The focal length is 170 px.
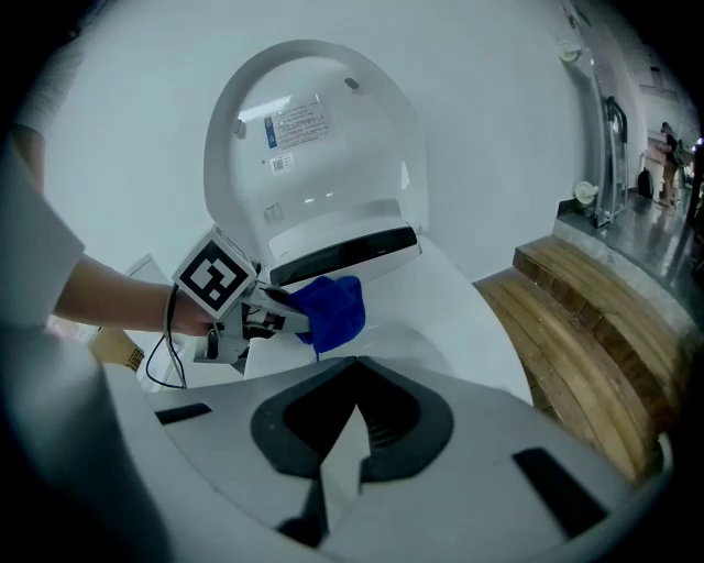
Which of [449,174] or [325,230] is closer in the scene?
[325,230]

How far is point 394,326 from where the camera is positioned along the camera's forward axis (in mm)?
269

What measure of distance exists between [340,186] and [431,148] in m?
0.31

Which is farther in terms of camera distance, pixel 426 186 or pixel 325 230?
pixel 325 230

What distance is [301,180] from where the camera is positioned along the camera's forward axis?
0.32 meters

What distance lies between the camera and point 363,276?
11.68 inches

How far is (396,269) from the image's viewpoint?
296 millimetres

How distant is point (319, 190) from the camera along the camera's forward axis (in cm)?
32.5

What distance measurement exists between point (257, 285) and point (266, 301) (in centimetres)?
3.7

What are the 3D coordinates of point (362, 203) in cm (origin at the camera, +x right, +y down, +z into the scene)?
(1.8, -15.8, 34.1)

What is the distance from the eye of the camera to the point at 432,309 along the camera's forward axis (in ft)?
0.77

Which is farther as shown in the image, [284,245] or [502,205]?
[502,205]

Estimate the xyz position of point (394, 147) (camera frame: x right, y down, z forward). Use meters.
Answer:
(0.086, -0.274, 0.295)

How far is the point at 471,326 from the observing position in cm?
18.8

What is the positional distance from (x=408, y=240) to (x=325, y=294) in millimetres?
183

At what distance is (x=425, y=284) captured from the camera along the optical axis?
0.26 m

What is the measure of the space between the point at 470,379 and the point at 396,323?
5.28 inches

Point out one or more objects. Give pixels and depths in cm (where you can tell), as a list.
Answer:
- white toilet (461, 309): 21.0 cm
- wooden platform (595, 331)
- cloth (329, 311): 24.0 cm
